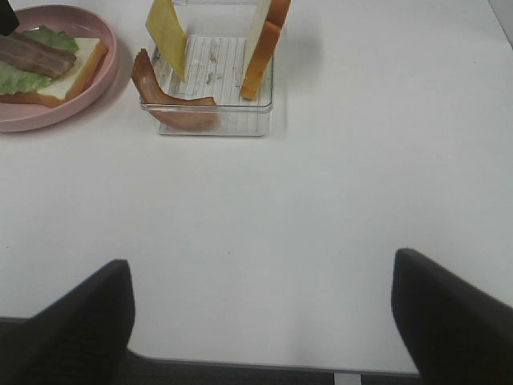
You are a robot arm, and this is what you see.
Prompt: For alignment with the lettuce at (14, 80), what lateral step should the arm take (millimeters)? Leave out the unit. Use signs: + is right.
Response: -256

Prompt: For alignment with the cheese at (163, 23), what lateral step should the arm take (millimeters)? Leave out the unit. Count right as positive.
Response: -97

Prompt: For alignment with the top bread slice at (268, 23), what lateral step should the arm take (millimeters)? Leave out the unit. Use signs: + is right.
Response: 17

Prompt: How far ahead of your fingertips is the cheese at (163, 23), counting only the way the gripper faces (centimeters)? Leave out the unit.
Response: 38.7

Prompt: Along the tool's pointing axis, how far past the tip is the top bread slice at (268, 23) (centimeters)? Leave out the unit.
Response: 30.6

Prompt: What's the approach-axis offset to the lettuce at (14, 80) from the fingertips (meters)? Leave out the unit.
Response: 0.354

